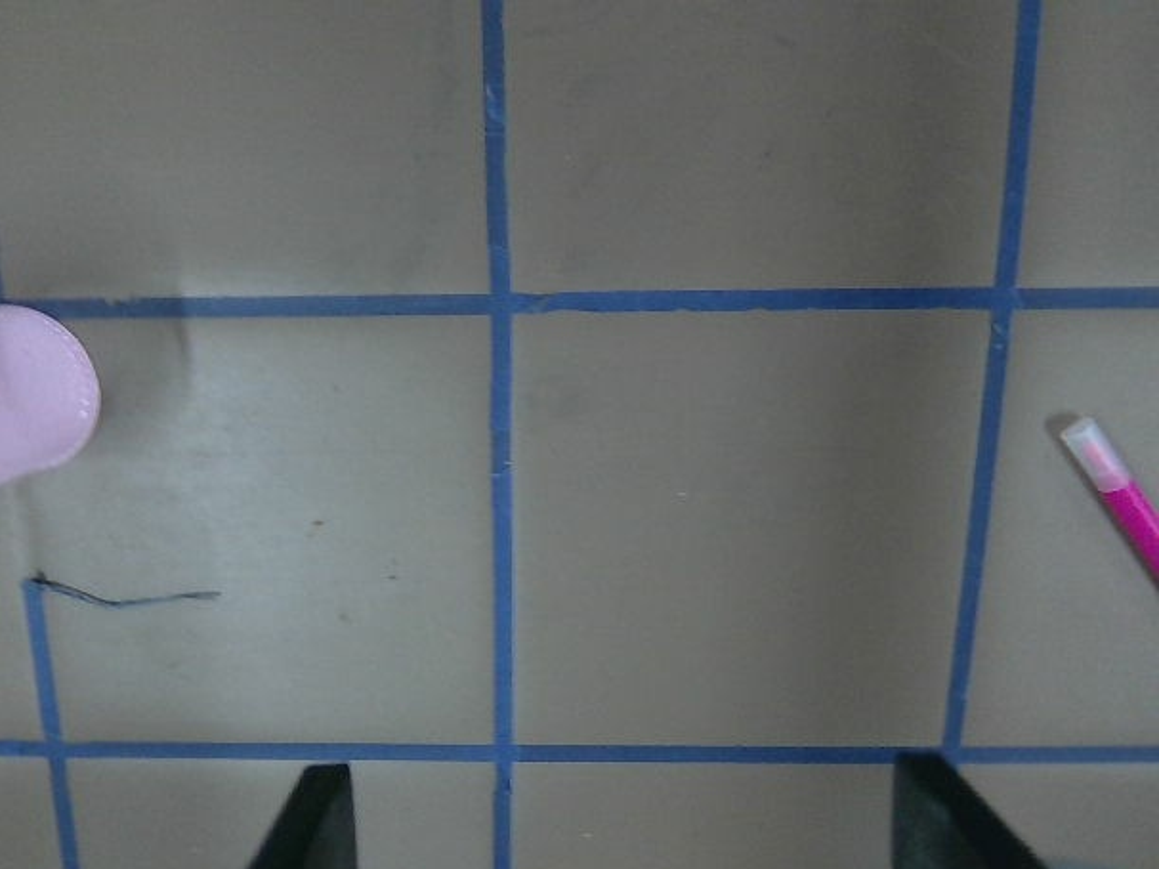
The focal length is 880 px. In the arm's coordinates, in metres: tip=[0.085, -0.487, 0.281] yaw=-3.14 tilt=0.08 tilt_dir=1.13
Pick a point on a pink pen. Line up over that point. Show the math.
Pink pen: pixel (1085, 438)
Going straight down, the gripper lands at: (596, 482)
Offset right in the image ≈ 0.238 m
Offset up in the image ≈ 0.020 m
Image right, in the arm's axes = (cos(yaw), sin(yaw)) = (cos(-3.14), sin(-3.14)) = (-1.000, -0.002)
Image up, in the arm's axes = (-sin(yaw), cos(yaw)) = (0.002, -1.000)
Move = offset right × image right + offset up × image up = 0.238 × (-1.000, -0.002) + 0.020 × (0.002, -1.000) = (-0.238, -0.020) m
Target = tip + move = (0.085, -0.487) + (-0.238, -0.020) = (-0.153, -0.507) m
Distance to move = √((-0.238)² + (-0.020)²) = 0.239 m
Lined up to begin with (within 0.02 m)? 0.239 ≥ 0.02, so no
